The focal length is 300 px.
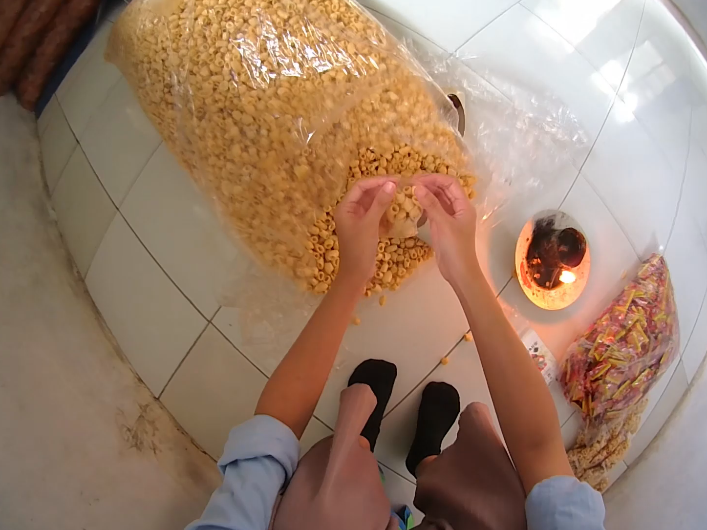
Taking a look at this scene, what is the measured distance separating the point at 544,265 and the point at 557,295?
71mm

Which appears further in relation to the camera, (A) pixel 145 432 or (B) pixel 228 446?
(A) pixel 145 432

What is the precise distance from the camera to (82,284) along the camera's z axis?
0.571 metres

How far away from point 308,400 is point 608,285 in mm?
716

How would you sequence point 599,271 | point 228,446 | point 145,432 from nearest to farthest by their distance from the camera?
point 228,446 → point 145,432 → point 599,271

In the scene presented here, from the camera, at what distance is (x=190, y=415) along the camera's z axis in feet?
1.861

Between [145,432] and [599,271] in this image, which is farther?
[599,271]

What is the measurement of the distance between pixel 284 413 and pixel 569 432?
71.4 cm

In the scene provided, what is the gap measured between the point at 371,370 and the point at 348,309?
260 millimetres

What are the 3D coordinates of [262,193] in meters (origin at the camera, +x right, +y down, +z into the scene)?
(-0.140, -0.111, 0.442)

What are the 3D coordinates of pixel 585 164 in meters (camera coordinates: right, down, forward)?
(0.548, -0.240, 0.519)

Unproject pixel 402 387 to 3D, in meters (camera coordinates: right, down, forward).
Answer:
(0.094, 0.234, 0.538)

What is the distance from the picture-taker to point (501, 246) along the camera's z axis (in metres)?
0.521

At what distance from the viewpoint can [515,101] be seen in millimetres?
518

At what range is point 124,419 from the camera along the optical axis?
450mm

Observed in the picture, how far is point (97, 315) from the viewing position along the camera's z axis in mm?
570

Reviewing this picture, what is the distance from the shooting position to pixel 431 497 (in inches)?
11.46

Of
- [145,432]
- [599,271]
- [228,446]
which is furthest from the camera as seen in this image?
[599,271]

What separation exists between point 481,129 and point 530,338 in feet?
1.358

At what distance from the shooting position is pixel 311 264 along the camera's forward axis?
1.556 feet

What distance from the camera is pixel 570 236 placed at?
0.447 m

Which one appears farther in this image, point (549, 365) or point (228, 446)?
point (549, 365)

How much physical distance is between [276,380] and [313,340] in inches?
2.47
